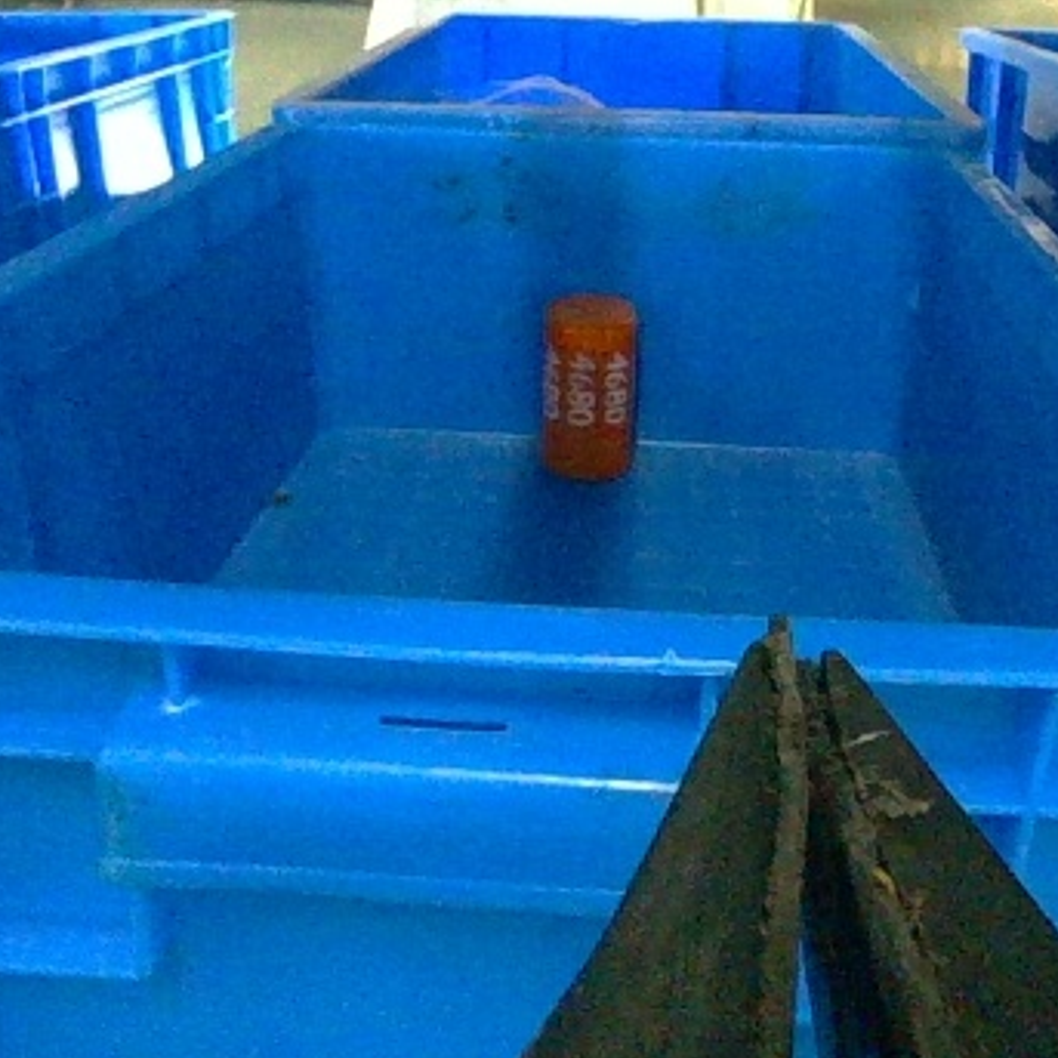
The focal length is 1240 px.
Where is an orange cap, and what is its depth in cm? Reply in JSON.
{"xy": [590, 328], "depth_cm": 56.0}
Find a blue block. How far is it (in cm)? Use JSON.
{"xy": [232, 652], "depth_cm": 19.6}
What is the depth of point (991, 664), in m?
0.184
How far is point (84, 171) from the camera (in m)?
0.775
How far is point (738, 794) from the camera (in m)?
0.079
